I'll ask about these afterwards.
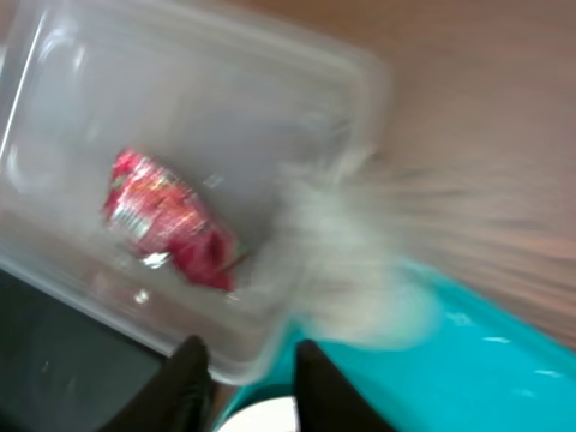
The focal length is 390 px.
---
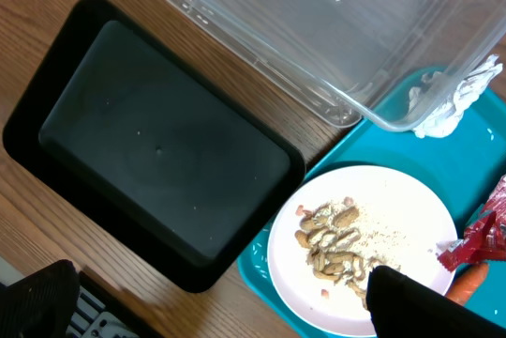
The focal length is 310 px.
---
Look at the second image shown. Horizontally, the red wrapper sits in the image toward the right.
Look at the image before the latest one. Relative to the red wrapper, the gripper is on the right.
